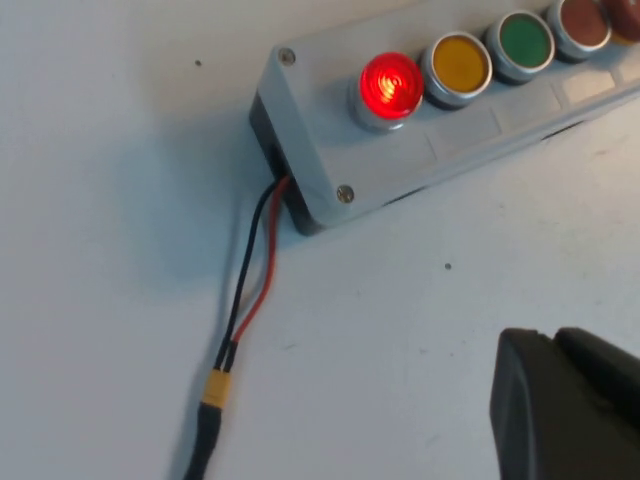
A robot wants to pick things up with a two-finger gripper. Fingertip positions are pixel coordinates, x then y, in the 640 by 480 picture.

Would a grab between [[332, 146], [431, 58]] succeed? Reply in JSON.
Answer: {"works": true}

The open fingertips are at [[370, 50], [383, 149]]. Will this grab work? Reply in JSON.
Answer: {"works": true}

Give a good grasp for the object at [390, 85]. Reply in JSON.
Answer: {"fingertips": [[337, 58], [425, 139]]}

